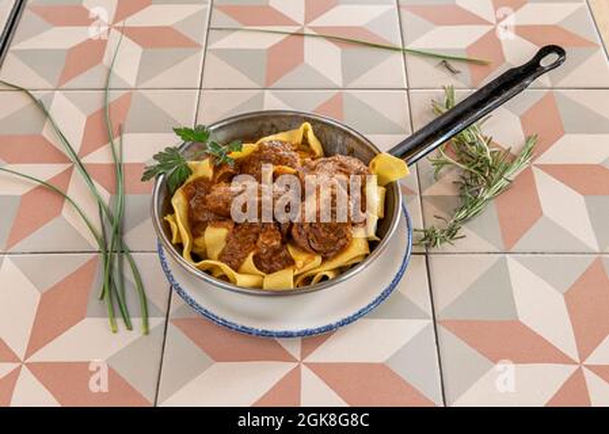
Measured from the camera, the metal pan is 33.2 inches away.
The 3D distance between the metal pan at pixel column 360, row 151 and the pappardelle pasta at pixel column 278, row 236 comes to 4.3 inches.
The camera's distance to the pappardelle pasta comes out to 31.1 inches.
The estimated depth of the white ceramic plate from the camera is 31.1 inches.
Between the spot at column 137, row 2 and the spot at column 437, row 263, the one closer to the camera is the spot at column 437, row 263.
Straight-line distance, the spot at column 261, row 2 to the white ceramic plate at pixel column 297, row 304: 16.9 inches.
